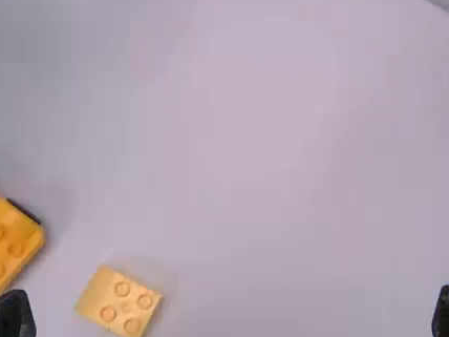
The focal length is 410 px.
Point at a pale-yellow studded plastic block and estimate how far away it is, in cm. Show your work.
Position in the image: (115, 301)
Endpoints: (86, 286), (149, 320)
Span in the image = √((149 − 86)² + (320 − 286)²) = 72 px
True span ≈ 4.4 cm
Depth = focal length × true span ÷ span in the image = 410 × 4.4 ÷ 72 = 25.1 cm
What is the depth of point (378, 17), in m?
0.39
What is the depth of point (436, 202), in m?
0.33
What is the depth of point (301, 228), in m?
0.30
